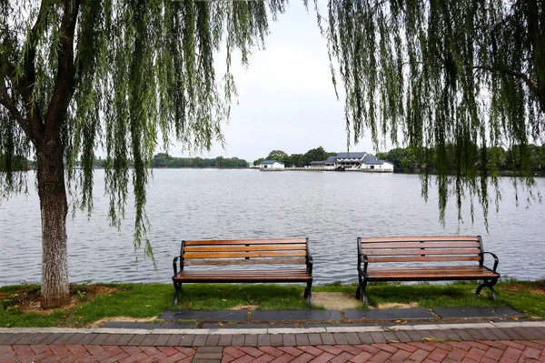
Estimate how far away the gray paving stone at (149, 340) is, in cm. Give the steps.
Edges: (140, 344), (159, 335)
True span ≈ 22.2 cm
Span in the image = √((159 - 140)² + (344 - 335)²) = 21 px
Focal length ≈ 360 px
Distance from the camera = focal length · true span / span in the image = 360 · 22.2 / 21 = 380.6 cm
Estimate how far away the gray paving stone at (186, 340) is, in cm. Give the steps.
Edges: (178, 345), (195, 335)
True span ≈ 20.2 cm
Span in the image = √((195 - 178)² + (345 - 335)²) = 20 px
Distance from the camera = focal length · true span / span in the image = 360 · 20.2 / 20 = 363.6 cm
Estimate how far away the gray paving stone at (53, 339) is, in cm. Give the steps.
Edges: (42, 342), (61, 335)
True span ≈ 21.4 cm
Span in the image = √((61 - 42)² + (342 - 335)²) = 20 px
Distance from the camera = focal length · true span / span in the image = 360 · 21.4 / 20 = 385.2 cm
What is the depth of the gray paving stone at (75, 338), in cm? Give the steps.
Edges: (64, 342), (86, 335)
True span ≈ 24.2 cm
Span in the image = √((86 - 64)² + (342 - 335)²) = 23 px
Distance from the camera = focal length · true span / span in the image = 360 · 24.2 / 23 = 378.8 cm
